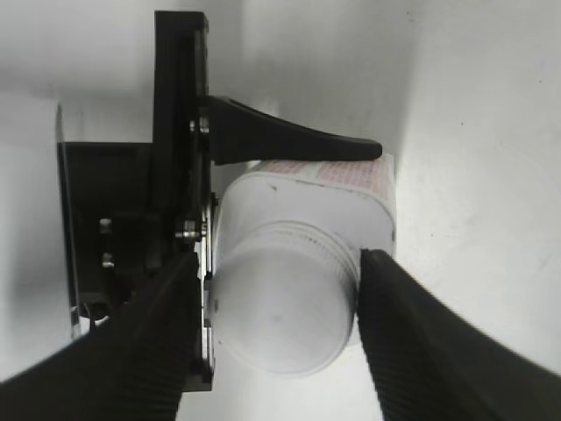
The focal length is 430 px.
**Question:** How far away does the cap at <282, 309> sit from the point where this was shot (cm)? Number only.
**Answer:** 11

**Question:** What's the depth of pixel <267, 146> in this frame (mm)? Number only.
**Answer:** 154

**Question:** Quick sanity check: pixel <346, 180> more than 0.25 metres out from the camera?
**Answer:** no

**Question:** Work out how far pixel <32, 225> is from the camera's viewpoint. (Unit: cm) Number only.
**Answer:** 9

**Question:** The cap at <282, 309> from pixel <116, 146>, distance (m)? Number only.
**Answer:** 0.09

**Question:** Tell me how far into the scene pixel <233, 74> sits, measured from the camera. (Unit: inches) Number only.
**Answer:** 9

